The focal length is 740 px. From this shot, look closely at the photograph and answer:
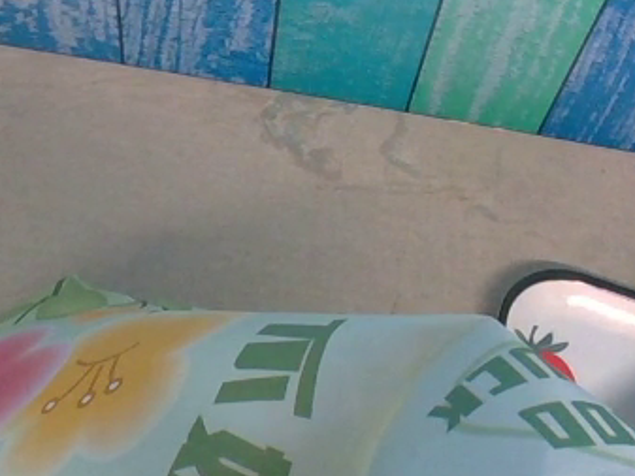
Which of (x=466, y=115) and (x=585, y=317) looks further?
(x=466, y=115)

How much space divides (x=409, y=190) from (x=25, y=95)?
23.4 centimetres

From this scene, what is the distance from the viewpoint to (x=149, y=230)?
407mm

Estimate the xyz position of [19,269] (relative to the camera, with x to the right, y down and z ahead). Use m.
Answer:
(-0.151, 0.017, 0.382)

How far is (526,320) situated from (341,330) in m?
0.283

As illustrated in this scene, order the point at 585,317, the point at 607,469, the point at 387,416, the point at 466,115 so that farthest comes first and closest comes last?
the point at 466,115 > the point at 585,317 > the point at 387,416 > the point at 607,469

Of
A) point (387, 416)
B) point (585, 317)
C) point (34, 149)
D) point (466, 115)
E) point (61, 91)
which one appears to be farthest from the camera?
point (466, 115)

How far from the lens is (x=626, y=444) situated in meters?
0.082

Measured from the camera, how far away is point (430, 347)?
11.8 cm

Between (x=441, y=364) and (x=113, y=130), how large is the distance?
0.370m

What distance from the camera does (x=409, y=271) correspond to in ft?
1.359

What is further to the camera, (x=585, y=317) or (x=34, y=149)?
(x=34, y=149)

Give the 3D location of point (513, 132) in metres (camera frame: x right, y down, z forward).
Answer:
(0.131, -0.070, 0.492)

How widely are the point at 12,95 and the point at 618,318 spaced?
37.4 cm

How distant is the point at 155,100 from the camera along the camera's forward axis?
18.20 inches

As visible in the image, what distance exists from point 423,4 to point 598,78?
12.7 centimetres

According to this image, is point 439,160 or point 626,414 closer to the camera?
point 626,414

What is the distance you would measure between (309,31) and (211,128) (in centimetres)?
8.7

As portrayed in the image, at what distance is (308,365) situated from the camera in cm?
13.1

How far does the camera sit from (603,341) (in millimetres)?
397

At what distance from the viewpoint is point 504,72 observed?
0.481 meters

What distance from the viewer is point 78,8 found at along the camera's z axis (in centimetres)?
47.0

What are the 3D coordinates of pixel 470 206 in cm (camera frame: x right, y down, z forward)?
(9.4, -1.9, 44.8)
